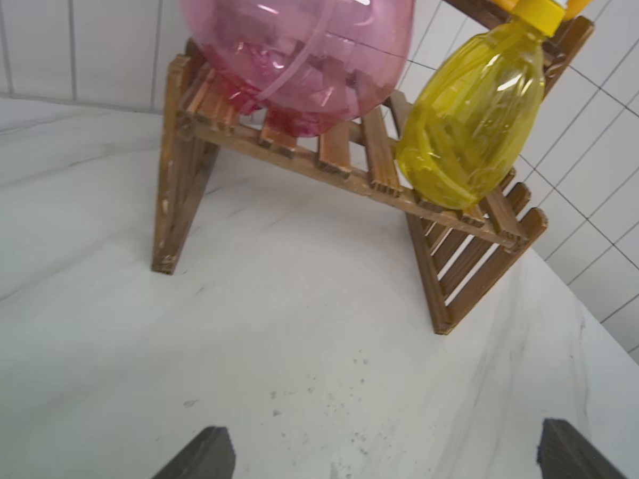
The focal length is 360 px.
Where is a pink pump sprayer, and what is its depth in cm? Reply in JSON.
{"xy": [334, 43], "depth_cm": 19.9}
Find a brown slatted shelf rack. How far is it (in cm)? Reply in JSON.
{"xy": [202, 128], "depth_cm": 21.1}
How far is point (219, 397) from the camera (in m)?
0.252
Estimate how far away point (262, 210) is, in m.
0.396
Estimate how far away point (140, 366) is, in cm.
24.1
